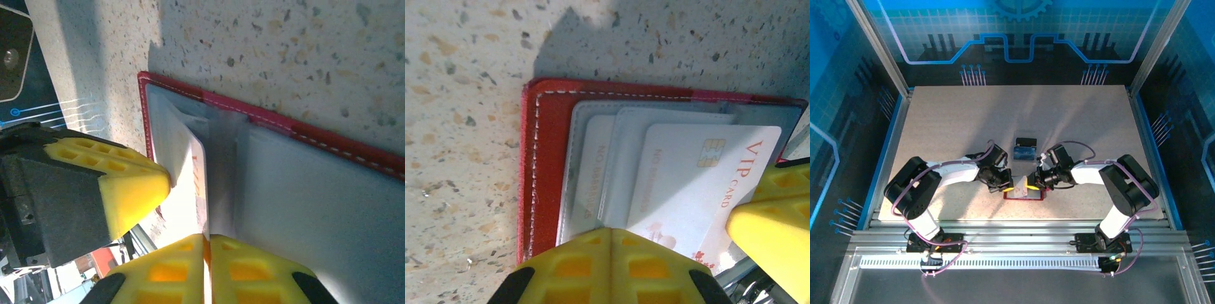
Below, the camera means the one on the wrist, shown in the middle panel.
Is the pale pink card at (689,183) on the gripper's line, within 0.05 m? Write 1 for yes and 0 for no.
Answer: 1
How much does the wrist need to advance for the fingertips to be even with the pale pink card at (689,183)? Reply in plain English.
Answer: Around 0.010 m forward.
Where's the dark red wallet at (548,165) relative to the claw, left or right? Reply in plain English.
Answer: Left, I think.
